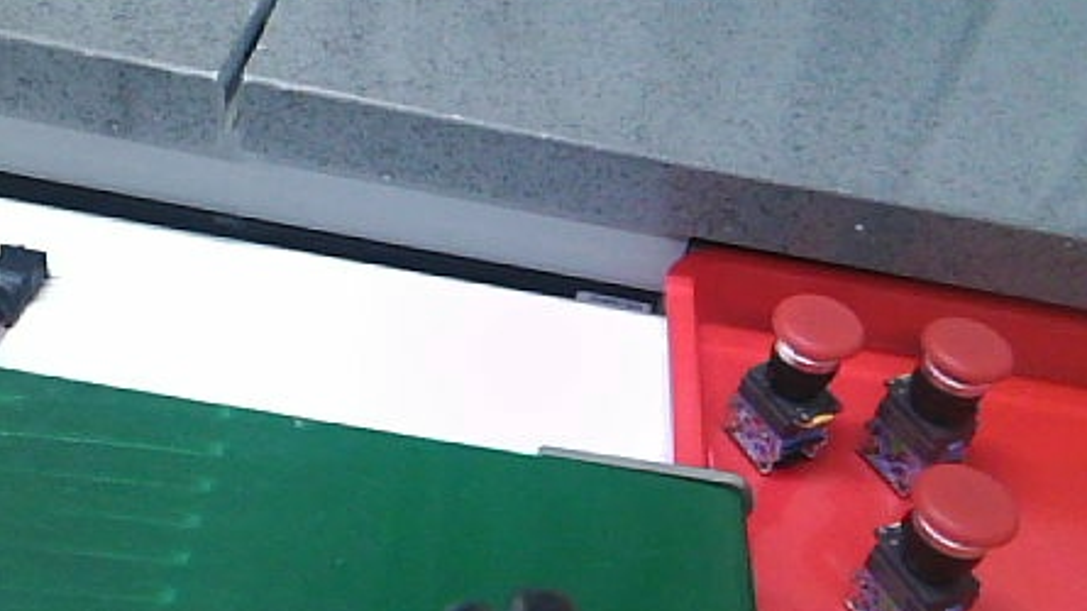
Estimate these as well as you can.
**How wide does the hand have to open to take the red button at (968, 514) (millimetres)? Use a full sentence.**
A grasp on the red button at (968, 514) requires a jaw opening of about 36 mm.

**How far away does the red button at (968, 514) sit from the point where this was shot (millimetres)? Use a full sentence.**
The image puts the red button at (968, 514) at a depth of 427 mm.

